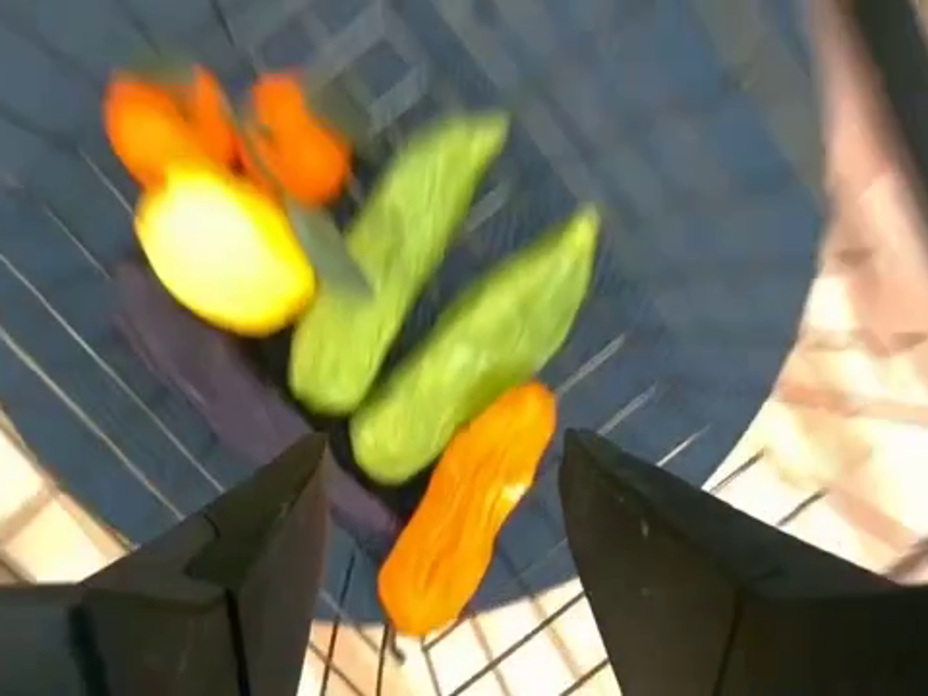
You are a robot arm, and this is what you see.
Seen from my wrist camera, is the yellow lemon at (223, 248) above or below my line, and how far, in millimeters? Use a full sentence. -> The up/down move of the end effector in its own frame that lines it up with the yellow lemon at (223, 248) is 13 millimetres up.
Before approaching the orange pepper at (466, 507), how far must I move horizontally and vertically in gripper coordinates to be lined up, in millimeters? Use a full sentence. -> The in-plane displacement from the gripper axis to the orange pepper at (466, 507) amounts to 21 millimetres right and 90 millimetres down.
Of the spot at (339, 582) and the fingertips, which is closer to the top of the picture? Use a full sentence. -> The fingertips are closer to the top edge than the spot at (339, 582).
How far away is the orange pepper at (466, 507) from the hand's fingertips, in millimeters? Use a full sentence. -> The orange pepper at (466, 507) sits 148 millimetres from the gripper's fingertips.
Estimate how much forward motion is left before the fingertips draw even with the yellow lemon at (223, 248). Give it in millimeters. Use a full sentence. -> The along-axis distance from the fingertips to the yellow lemon at (223, 248) works out to 117 millimetres.
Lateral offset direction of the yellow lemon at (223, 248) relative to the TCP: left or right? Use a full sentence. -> Horizontally, the yellow lemon at (223, 248) is offset from the gripper to the left.
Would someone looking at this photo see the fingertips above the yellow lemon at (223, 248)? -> No.
